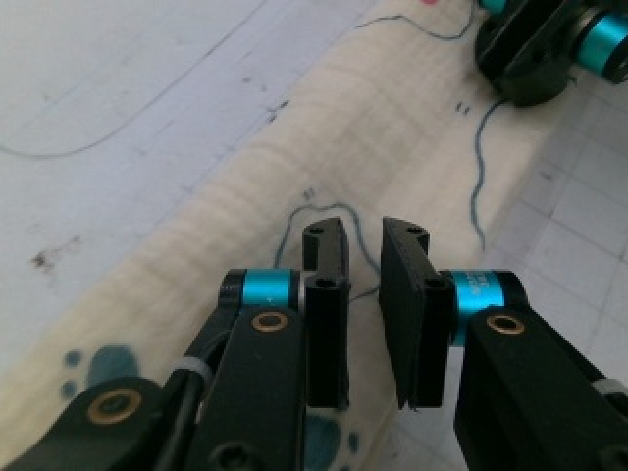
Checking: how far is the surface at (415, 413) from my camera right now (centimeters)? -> Approximately 10.0cm.
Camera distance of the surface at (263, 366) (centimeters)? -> Approximately 5.9cm.
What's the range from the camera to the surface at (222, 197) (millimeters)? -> 93mm or so.
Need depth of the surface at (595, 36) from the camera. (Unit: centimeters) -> About 11.2cm.
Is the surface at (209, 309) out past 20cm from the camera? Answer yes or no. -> no
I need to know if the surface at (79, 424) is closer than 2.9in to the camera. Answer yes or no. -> yes
